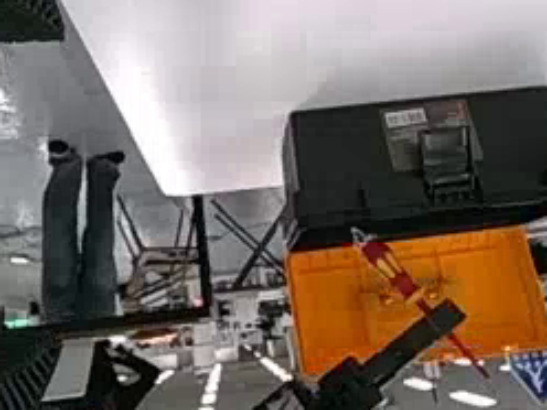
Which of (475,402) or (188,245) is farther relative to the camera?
(475,402)

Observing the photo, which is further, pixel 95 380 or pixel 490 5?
pixel 95 380

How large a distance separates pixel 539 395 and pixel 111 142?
4.584m

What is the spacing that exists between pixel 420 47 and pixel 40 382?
17.33 inches

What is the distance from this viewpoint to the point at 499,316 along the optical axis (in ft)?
2.385

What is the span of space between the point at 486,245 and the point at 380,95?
337 mm

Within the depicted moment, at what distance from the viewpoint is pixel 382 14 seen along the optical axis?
0.414m

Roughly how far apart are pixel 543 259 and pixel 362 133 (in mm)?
9021

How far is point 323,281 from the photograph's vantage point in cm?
72.2

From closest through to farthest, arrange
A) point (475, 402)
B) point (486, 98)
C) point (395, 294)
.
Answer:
point (486, 98) < point (395, 294) < point (475, 402)

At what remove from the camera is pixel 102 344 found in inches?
67.41

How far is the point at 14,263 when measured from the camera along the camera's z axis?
457.9 cm

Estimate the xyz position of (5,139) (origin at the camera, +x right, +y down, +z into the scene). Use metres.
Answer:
(-1.230, -0.299, 2.104)

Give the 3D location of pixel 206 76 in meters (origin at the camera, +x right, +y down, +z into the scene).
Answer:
(-0.068, -0.129, 0.469)

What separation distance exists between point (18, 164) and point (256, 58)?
232.8cm

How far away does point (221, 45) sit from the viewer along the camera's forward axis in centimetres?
42.3

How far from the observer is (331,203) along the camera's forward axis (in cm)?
53.8

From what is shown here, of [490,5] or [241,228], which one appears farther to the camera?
[241,228]

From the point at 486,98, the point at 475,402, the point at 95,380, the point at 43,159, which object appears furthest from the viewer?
the point at 475,402

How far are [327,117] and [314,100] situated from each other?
0.030 meters

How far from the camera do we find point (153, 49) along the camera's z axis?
1.355 ft

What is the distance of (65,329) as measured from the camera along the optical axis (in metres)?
1.638

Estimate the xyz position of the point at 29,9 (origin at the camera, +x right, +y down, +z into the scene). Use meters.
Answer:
(-0.091, -0.073, 0.170)
